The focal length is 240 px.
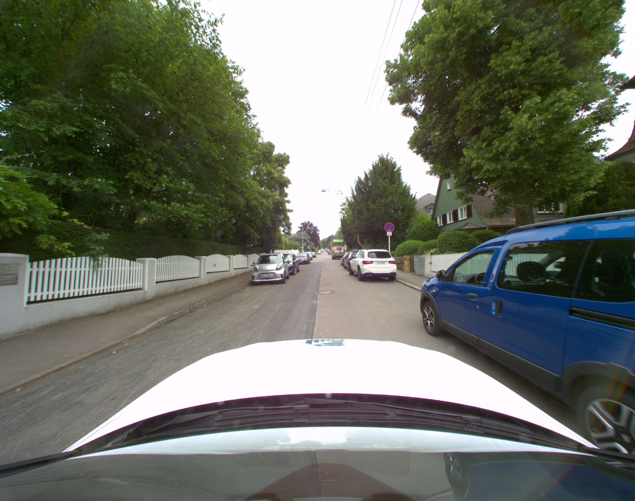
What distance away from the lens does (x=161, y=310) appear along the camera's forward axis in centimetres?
642

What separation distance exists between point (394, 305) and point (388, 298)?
0.99 metres

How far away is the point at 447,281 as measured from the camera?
3.83 m

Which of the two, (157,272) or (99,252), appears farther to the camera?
(157,272)

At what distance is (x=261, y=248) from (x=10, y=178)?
1944 centimetres

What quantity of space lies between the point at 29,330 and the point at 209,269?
748 cm

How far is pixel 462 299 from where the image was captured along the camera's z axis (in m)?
3.29

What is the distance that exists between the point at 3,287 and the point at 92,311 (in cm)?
183

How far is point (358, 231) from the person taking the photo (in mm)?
26425

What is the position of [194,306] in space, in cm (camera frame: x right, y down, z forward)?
(-374, 167, 696)

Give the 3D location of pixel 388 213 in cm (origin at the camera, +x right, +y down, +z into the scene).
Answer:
(677, -359, 2424)

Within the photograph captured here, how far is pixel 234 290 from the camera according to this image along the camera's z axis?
1001cm

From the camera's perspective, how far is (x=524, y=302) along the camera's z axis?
2312 mm

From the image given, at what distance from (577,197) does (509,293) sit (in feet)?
51.0

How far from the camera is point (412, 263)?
1626cm

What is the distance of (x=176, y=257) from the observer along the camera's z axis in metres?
9.38

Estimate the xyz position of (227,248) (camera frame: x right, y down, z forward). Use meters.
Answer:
(-6.01, -0.04, 15.15)

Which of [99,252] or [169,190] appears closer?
[99,252]

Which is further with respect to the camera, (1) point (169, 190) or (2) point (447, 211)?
(2) point (447, 211)

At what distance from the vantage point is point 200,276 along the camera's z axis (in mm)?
11170

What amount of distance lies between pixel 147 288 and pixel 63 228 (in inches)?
108

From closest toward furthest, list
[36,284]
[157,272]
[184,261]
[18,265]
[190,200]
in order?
[18,265], [36,284], [157,272], [190,200], [184,261]

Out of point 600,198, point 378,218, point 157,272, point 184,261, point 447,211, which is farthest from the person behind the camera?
point 378,218
